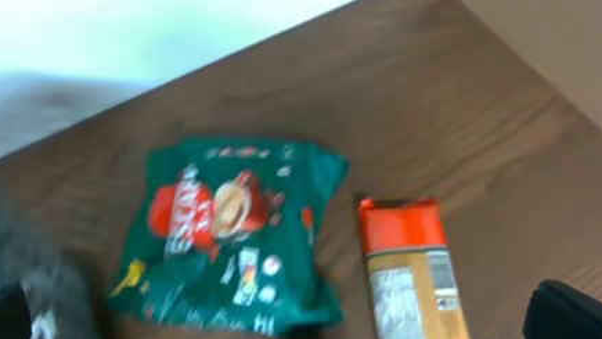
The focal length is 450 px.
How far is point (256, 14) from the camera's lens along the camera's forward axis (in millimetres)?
611

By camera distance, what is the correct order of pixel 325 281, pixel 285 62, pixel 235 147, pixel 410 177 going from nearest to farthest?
pixel 325 281, pixel 235 147, pixel 410 177, pixel 285 62

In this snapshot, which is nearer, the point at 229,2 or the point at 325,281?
the point at 325,281

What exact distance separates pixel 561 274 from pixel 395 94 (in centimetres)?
28.2

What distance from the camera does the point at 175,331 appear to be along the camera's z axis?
1.530 ft

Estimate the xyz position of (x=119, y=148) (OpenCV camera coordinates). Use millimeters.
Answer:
(-237, -27, 576)

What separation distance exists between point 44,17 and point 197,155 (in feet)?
0.718

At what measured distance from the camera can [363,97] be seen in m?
0.600

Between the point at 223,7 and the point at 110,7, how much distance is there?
144 millimetres

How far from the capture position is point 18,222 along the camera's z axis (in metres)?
0.357

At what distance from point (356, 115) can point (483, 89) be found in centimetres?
17.4

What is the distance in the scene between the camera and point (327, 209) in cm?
52.7

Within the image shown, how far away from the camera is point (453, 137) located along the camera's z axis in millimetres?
566

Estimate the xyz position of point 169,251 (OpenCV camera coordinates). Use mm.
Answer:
(-135, 84, 457)

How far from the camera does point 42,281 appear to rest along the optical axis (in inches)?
13.73

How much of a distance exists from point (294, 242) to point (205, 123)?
0.239 metres

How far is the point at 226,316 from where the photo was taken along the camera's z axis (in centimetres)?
41.1

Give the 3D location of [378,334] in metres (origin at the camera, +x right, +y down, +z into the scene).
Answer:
(0.075, 0.161, 0.447)

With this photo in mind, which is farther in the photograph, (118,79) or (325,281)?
(118,79)

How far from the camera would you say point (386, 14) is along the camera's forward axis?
2.202ft

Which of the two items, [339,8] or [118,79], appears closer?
[118,79]

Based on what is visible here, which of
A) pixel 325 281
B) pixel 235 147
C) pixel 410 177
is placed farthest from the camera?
pixel 410 177

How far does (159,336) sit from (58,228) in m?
0.186
